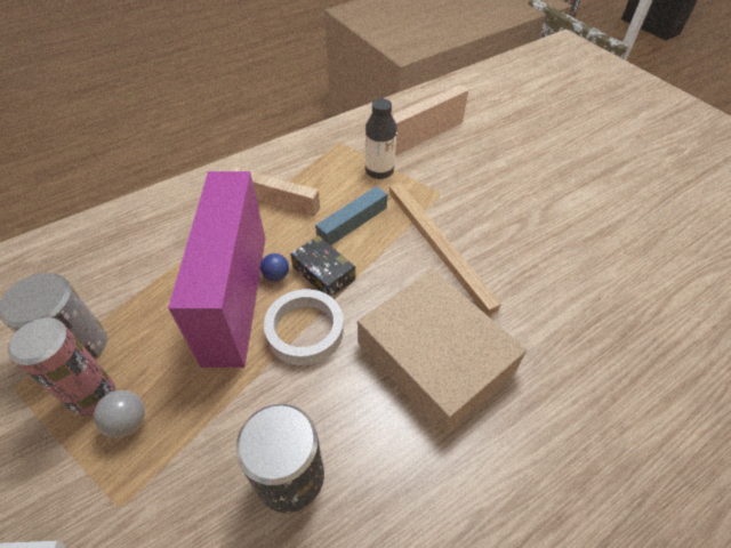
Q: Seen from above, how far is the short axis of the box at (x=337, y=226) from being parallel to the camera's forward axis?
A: 43 degrees
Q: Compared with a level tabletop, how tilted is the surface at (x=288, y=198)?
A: 89 degrees
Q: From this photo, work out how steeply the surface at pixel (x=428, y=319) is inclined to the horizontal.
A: 0 degrees
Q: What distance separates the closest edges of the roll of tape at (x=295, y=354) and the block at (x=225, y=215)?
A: 21 mm
